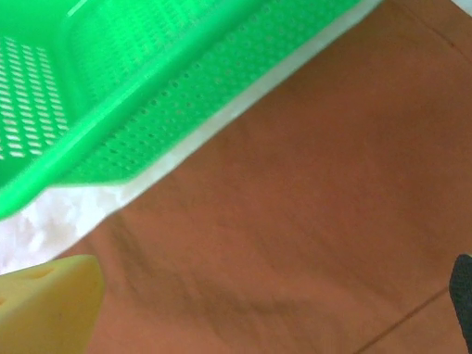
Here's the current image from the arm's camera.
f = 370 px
(1) wrist view, how much up or down to line the jaws with the basket @ 130,20?
Solution: Up by 0.025 meters
(2) Quick one: lateral offset from the jaws to the cloth @ 309,233?
Solution: Right by 0.018 meters
(3) From the camera, how far is the cloth @ 309,233?
Solution: 0.206 meters
(4) State whether the basket @ 130,20 appears left or right of the gripper.
Solution: Left
(5) 0.1 meters forward along the gripper axis — would that still leave it short of the basket @ 130,20?
Solution: Yes
